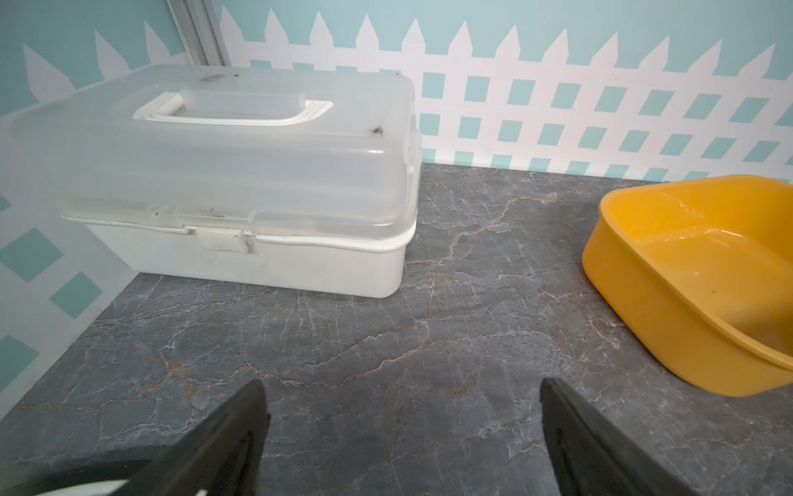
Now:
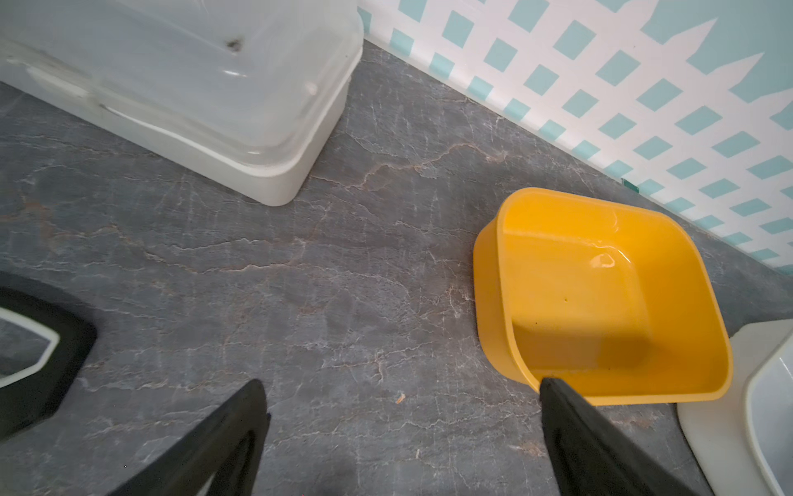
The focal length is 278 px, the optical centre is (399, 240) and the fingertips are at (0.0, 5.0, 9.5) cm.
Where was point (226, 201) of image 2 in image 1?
[341, 307]
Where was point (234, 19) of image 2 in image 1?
[371, 111]
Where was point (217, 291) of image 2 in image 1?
[362, 399]
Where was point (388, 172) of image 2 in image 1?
[467, 239]
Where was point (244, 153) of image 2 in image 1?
[377, 229]
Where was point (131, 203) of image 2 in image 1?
[259, 337]
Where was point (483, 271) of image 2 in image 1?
[617, 286]
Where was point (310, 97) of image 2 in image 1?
[410, 177]
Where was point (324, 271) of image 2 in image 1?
[457, 343]
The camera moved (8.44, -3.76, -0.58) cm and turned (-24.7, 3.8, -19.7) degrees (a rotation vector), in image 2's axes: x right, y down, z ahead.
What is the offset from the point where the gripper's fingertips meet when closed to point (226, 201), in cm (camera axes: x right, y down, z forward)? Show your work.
Match in image 1: (341, 307)
Lens distortion: small
With the camera's turn undone = (341, 307) rotated by (24.7, -3.8, 19.7) degrees = (322, 160)
Parallax in x = 322 - 226 = 96 px
Pixels from centre = 322 - 399 = -77 px
Depth = (focal length * move right - pixels from centre * move ahead) / parallax = (278 * 8.44 - (-77) * (-0.58)) / 96 = (2346.32 - 44.66) / 96 = 2301.66 / 96 = 24.0 cm
Right of the camera ~ -14.9 cm
Down from the camera ~ -3.2 cm
From the fingertips = (right, down, depth) - fingertips = (-14.9, -3.2, 24.0) - (0.0, 5.0, 9.5) = (-14.9, -8.2, 14.5) cm
Between the fingers? no
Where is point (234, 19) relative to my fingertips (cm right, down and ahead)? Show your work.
Match in image 1: (371, 111)
Lens distortion: small
With the camera's turn undone = (371, 111) rotated by (24.7, -3.8, 19.7) degrees = (427, -92)
Parallax in x = 427 - 234 = 193 px
Pixels from centre = 427 - 399 = 28 px
Depth = (focal length * move right - pixels from centre * move ahead) / parallax = (278 * 8.44 - 28 * (-0.58)) / 193 = (2346.32 - (-16.24)) / 193 = 2362.56 / 193 = 12.2 cm
Right of the camera ~ -7.3 cm
Down from the camera ~ -9.1 cm
From the fingertips = (right, down, depth) - fingertips = (-7.3, -9.1, 12.2) - (0.0, 5.0, 9.5) = (-7.3, -14.1, 2.7) cm
Between the fingers? no
